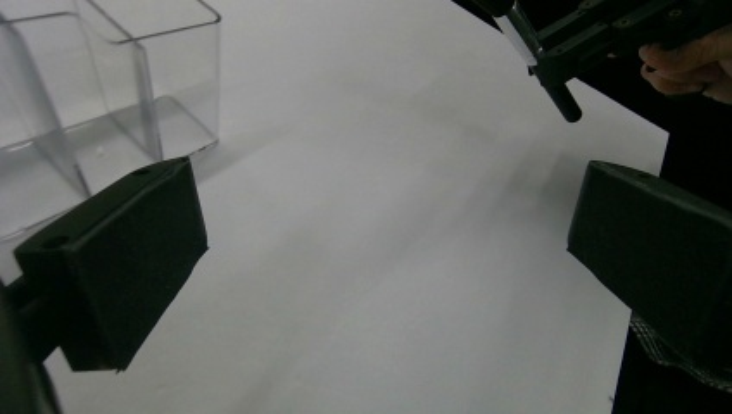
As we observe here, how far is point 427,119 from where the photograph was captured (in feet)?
1.115

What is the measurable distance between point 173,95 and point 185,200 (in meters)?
0.140

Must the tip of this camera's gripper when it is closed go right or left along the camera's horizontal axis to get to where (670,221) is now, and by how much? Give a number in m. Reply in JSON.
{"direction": "right", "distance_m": 0.050}

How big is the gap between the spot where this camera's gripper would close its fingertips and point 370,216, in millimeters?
145

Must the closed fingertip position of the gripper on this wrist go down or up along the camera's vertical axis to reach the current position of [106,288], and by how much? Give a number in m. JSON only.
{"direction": "down", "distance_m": 0.018}

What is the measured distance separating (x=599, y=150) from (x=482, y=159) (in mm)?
169

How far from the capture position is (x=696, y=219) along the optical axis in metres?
0.063

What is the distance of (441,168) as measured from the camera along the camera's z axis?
304 mm

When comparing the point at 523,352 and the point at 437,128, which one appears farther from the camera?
the point at 437,128

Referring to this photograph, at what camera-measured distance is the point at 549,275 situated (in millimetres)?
267

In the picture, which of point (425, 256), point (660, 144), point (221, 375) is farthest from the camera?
point (660, 144)

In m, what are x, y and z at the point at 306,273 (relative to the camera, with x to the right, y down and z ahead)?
(-0.034, 0.037, 0.213)

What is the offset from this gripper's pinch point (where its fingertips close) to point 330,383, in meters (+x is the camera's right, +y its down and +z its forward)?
(-0.022, 0.090, 0.073)

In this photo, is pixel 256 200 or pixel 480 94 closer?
pixel 256 200

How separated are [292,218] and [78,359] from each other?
17.2 cm

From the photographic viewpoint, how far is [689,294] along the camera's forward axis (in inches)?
2.53

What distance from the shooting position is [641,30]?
208 millimetres

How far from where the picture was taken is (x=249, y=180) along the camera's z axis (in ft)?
0.791

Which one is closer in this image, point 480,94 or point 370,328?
point 370,328

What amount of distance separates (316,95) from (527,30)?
16.9cm

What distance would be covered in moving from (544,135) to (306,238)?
289 millimetres

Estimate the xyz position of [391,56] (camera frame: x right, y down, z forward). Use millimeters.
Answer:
(26, -158, 391)

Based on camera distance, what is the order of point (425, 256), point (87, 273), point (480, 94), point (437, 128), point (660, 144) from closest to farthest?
point (87, 273) → point (425, 256) → point (437, 128) → point (480, 94) → point (660, 144)

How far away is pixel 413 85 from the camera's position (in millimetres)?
370

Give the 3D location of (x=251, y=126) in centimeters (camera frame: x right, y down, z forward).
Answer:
(-8.3, -5.8, 27.1)

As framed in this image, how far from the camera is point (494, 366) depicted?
8.31 inches

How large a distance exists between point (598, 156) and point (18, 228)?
1.540ft
